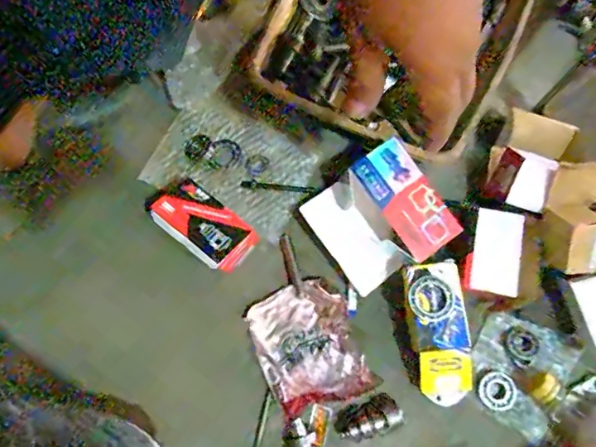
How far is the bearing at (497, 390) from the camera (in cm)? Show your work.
Edges: (475, 391), (518, 391)
Real size ≈ 4.6 cm
Size in pixels = 518 − 475 = 43 px
Focal length ≈ 490 px
Distance = focal length × real size / size in pixels = 490 × 4.6 / 43 = 52.4 cm
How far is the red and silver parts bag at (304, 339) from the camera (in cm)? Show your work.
Edges: (284, 285), (337, 402)
Real size ≈ 14.1 cm
Size in pixels = √((337 − 284)² + (402 − 285)²) = 128 px
Distance = focal length × real size / size in pixels = 490 × 14.1 / 128 = 54.0 cm
